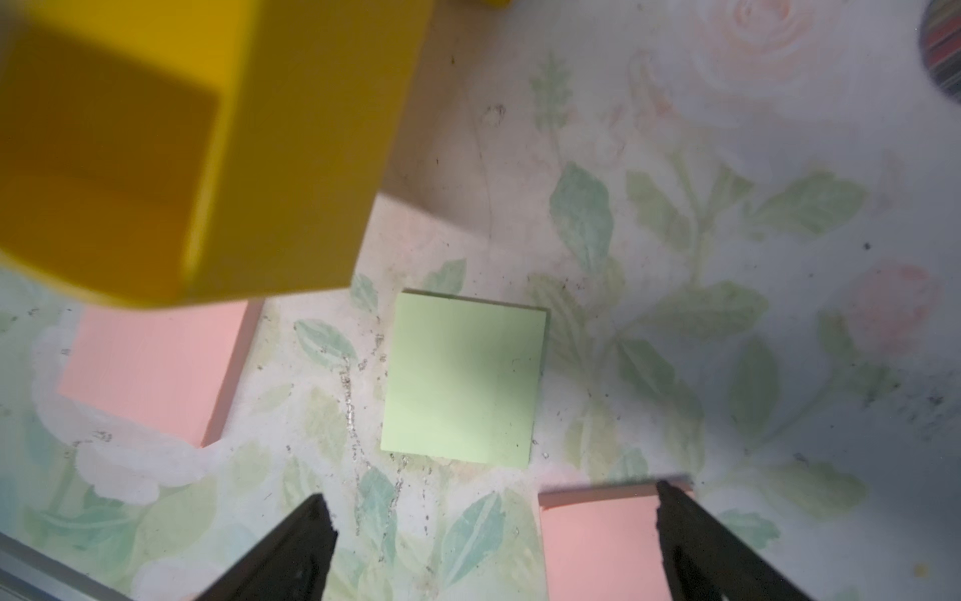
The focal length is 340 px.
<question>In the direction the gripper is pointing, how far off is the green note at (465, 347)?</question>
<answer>Estimated 88 millimetres.</answer>
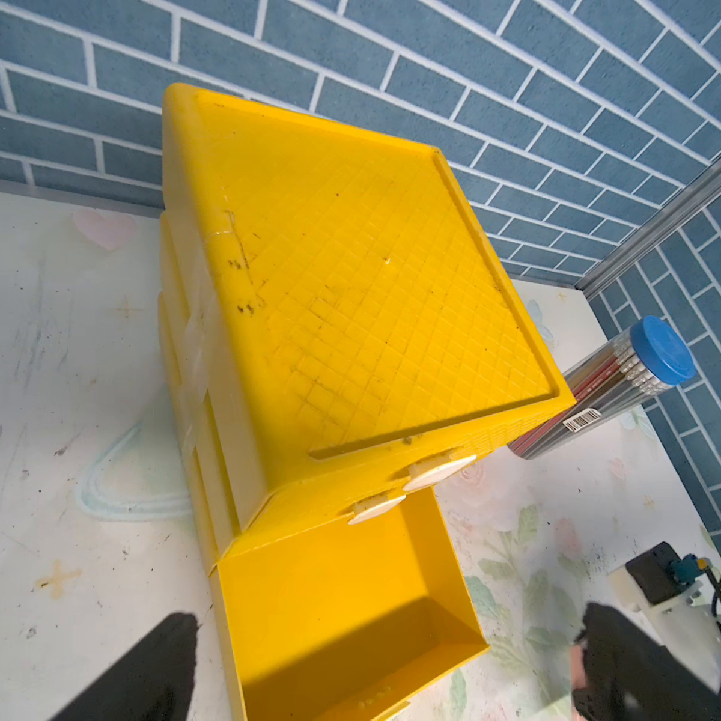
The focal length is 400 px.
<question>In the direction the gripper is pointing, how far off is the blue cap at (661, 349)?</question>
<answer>Estimated 285 millimetres.</answer>
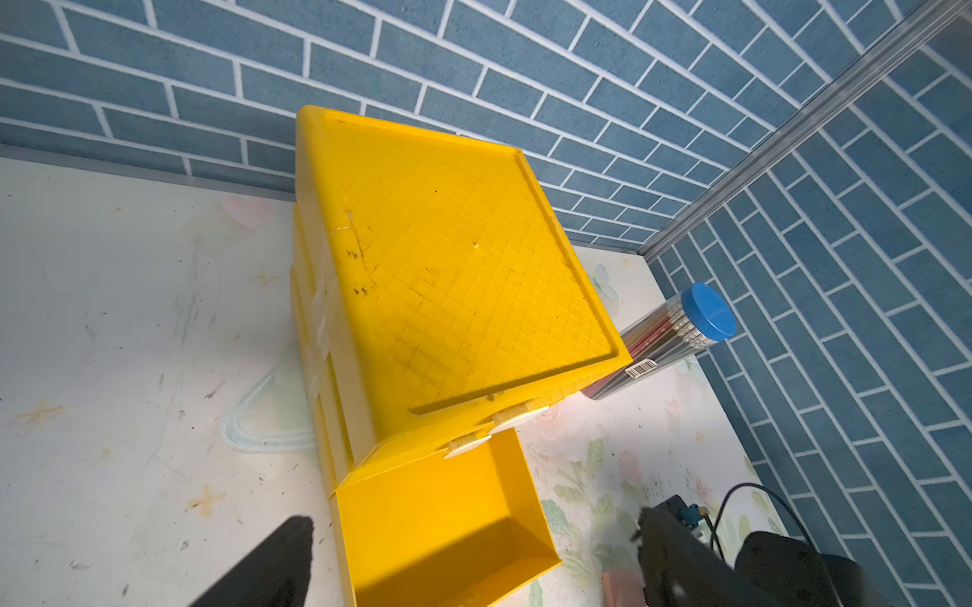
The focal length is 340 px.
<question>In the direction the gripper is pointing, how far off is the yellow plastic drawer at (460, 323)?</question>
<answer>Estimated 112 millimetres.</answer>
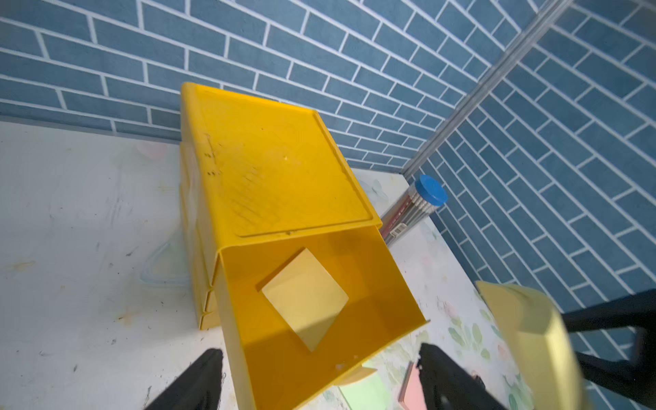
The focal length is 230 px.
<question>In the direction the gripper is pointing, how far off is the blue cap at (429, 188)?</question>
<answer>Estimated 350 millimetres.</answer>
